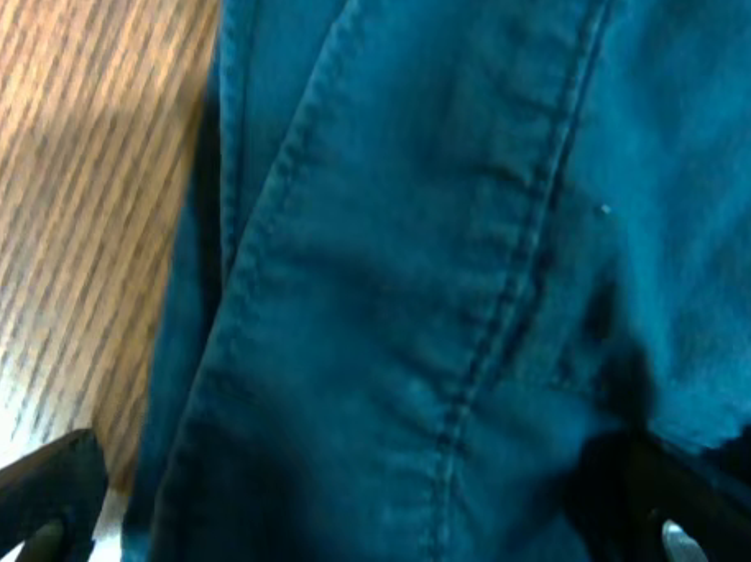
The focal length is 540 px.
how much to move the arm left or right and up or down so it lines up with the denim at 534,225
Right: 3.0 cm; up: 3.8 cm.
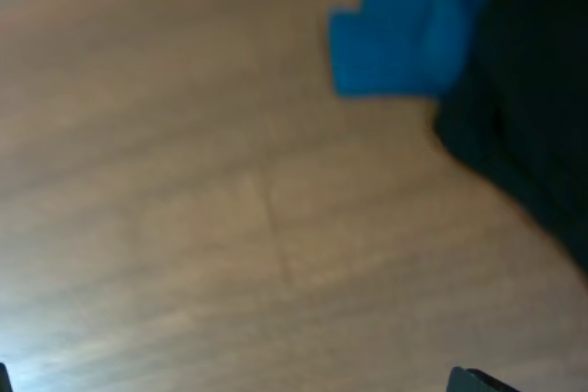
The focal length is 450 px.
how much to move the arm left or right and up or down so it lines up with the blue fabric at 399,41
Right: 12.2 cm; up: 5.5 cm.
